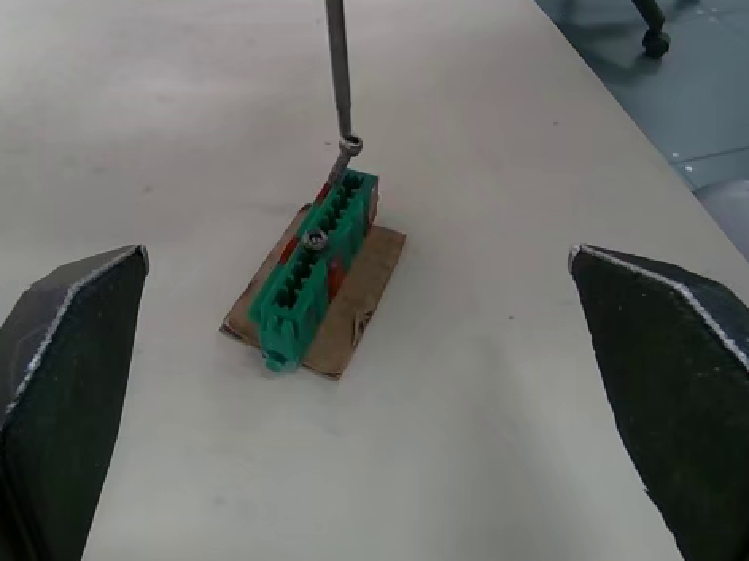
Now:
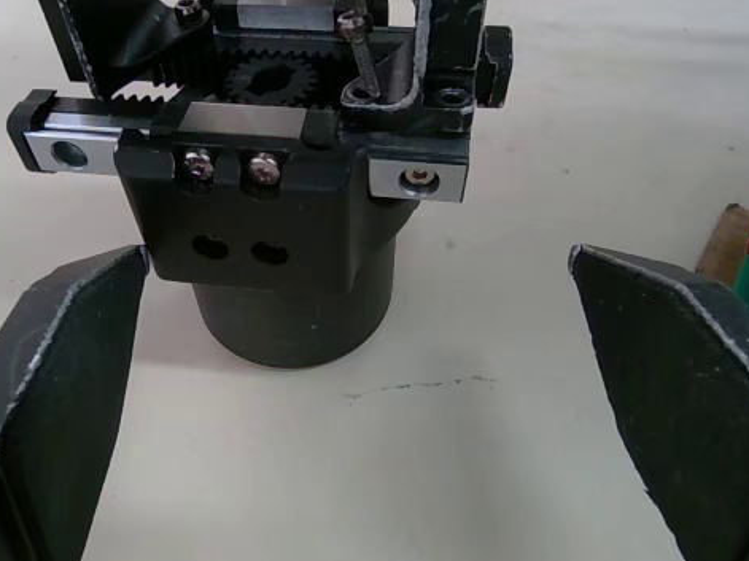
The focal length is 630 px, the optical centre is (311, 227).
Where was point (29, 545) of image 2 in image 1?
on the gripper
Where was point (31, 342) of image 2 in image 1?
on the gripper
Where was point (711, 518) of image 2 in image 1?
on the gripper
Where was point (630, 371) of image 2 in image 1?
on the gripper
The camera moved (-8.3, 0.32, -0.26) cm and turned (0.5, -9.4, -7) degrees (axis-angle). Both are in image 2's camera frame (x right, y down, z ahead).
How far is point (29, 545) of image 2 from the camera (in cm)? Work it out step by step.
Match in image 1: it moves with the camera, so can't triangulate
Depth ≈ 6.3 cm
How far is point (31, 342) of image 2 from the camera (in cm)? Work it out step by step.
Match in image 1: it moves with the camera, so can't triangulate
Depth ≈ 6.7 cm
